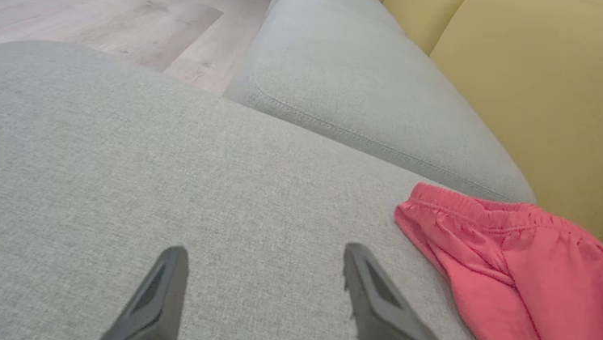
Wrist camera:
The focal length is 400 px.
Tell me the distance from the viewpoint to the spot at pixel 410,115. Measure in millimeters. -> about 693mm
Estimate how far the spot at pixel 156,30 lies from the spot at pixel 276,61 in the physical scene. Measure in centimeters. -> about 115.8cm
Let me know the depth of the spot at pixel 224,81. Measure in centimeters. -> about 148.8cm
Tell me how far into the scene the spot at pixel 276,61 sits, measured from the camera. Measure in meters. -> about 0.698m
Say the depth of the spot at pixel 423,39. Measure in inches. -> about 67.4in
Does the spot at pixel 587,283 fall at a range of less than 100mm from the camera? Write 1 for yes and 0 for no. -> 0
